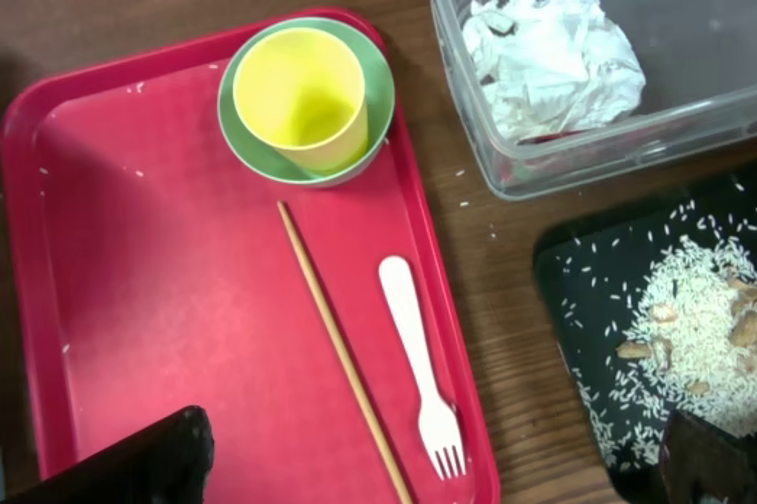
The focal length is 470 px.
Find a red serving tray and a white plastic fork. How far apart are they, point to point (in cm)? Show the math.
Red serving tray: at (171, 320), depth ≈ 34.1 cm
White plastic fork: at (442, 436), depth ≈ 32.0 cm
Offset in the image plane ≈ 21.1 cm
Depth offset = 34.1 - 32.0 = 2.1 cm
Distance = √(offset in the image plane² + depth offset²) = √(21.1² + 2.1²) = 21.2 cm
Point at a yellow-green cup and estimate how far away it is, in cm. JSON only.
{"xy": [300, 86], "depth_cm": 30.7}
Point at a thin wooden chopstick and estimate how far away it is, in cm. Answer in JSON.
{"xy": [390, 462], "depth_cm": 32.0}
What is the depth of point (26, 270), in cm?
33.9
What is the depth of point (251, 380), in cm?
33.4
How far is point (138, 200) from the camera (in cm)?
35.5
